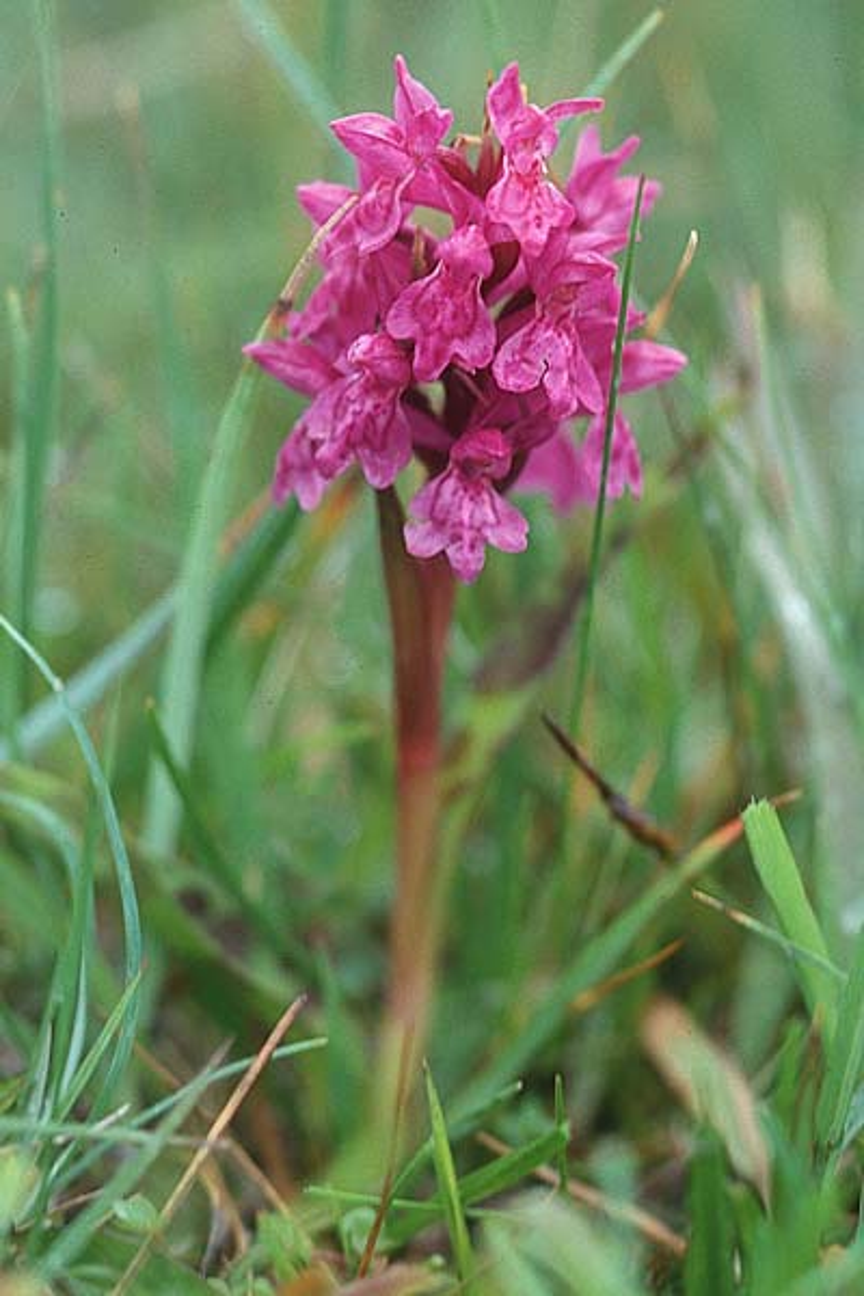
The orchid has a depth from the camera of 23.0 cm.
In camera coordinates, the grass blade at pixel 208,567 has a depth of 26.5 cm.
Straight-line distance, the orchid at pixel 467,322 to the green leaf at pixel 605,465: 2.2 cm.
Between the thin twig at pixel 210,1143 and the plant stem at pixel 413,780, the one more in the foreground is the thin twig.
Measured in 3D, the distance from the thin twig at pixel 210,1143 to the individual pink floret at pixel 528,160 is 9.5 cm.
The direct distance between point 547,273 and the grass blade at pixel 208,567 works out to 5.4 cm.
